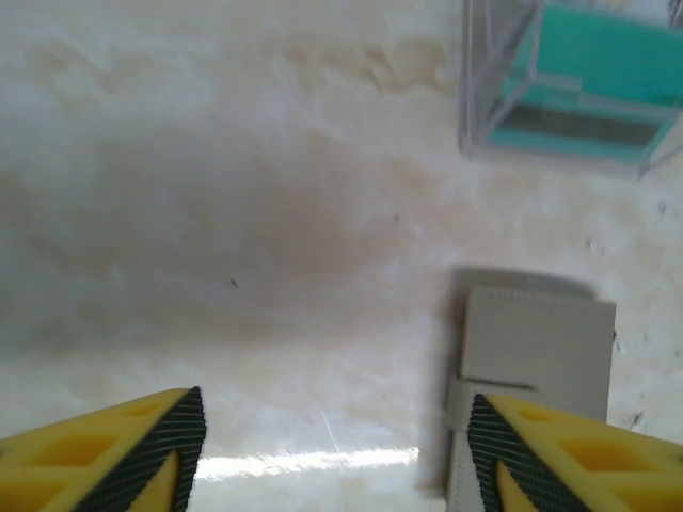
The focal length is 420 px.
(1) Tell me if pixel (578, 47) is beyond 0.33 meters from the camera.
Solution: No
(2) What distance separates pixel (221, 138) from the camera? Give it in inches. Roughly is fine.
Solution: 7 inches
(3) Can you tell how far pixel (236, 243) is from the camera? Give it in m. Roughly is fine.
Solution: 0.17 meters
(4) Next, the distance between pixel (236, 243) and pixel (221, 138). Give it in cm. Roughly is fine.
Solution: 4 centimeters
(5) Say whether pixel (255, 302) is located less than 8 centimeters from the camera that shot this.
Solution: No
